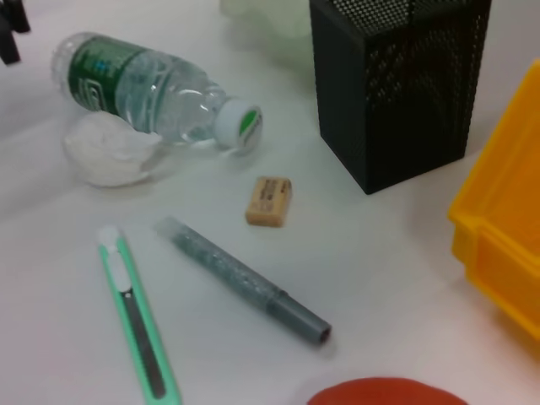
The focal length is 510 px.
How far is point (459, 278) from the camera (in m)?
0.274
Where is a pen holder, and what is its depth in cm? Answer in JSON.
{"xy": [398, 61], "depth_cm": 25.9}
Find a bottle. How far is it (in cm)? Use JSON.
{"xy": [156, 90], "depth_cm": 33.9}
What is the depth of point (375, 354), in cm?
25.1
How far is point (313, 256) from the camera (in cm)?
29.7
